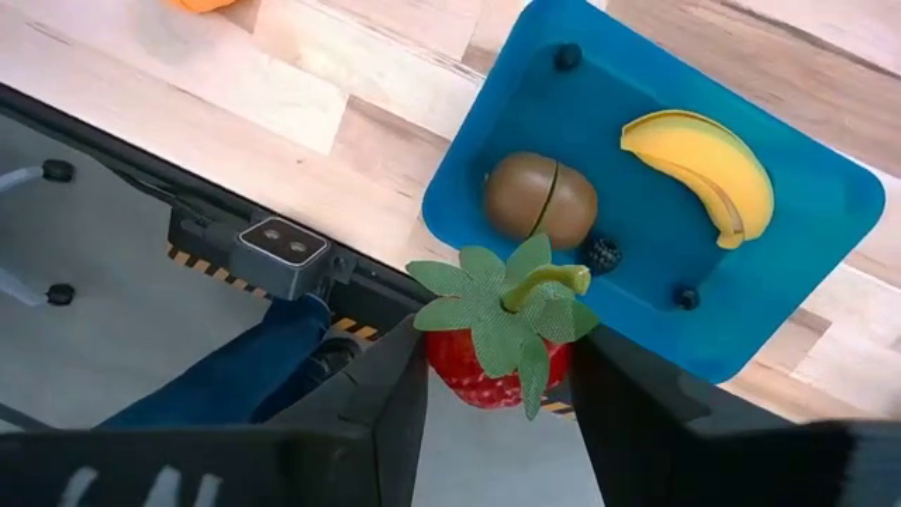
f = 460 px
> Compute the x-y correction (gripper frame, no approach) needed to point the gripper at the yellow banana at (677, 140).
10.3 cm right and 2.8 cm up.
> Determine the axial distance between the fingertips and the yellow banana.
About 14.7 cm.
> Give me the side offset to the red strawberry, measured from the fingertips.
0.4 cm left.
